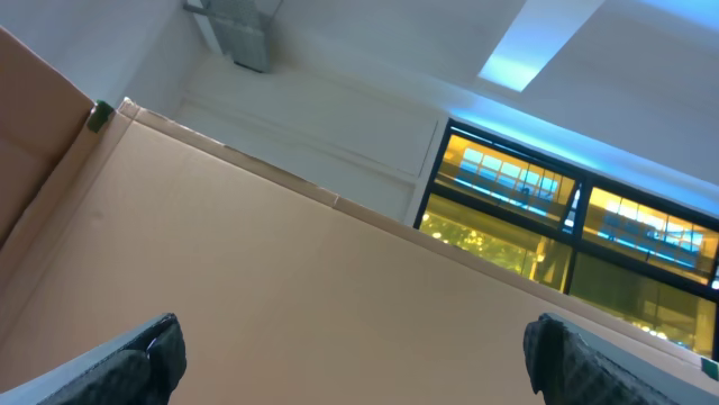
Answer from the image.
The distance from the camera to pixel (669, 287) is 271.5 cm.
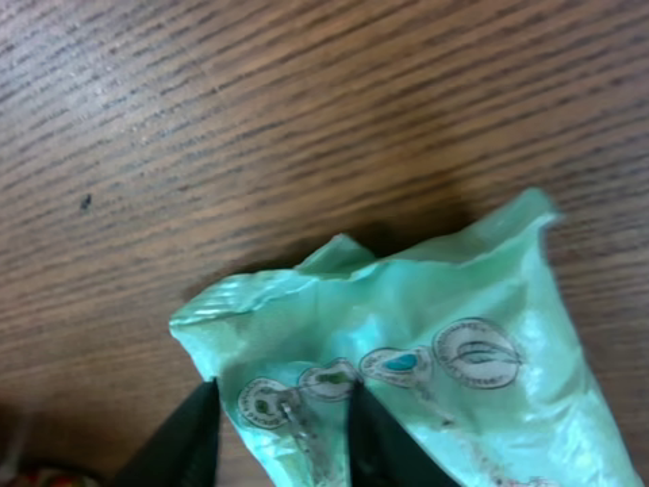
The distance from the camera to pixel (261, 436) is 9.6 cm.
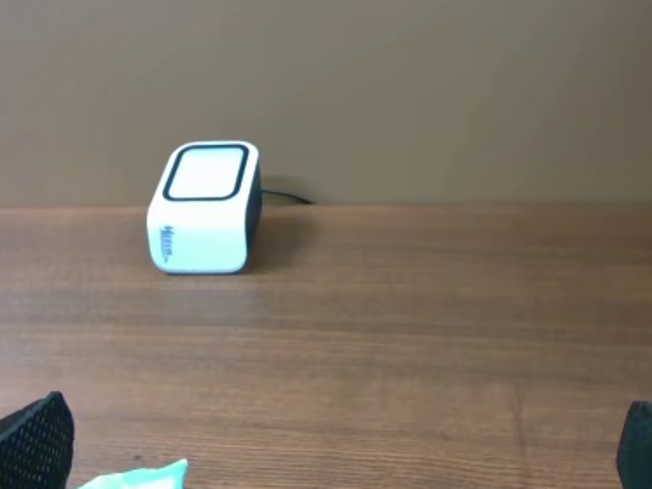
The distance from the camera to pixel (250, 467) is 32.5 cm.
